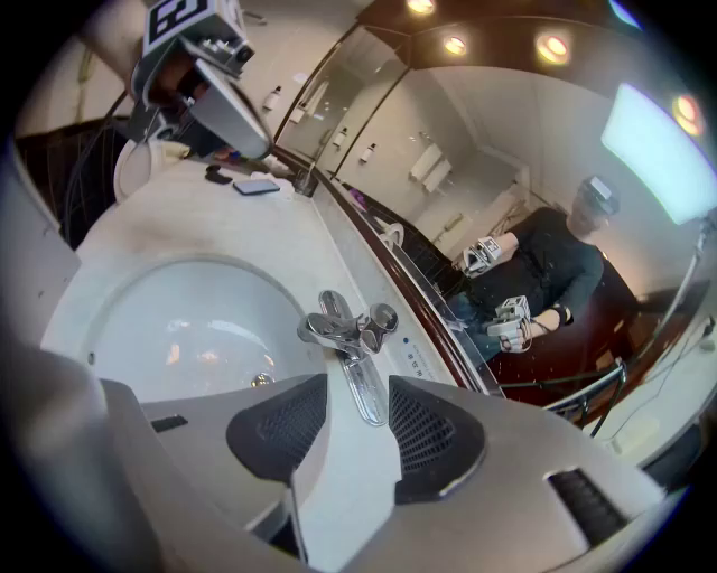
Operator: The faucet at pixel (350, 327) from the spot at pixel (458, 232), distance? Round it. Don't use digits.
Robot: sixty-nine inches
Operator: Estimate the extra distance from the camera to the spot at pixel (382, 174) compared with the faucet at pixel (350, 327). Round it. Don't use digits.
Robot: forty-one inches
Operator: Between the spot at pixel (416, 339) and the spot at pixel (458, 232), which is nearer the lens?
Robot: the spot at pixel (416, 339)
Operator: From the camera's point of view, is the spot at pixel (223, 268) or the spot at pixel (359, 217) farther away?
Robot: the spot at pixel (359, 217)
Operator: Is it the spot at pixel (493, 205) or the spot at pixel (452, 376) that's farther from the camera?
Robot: the spot at pixel (493, 205)
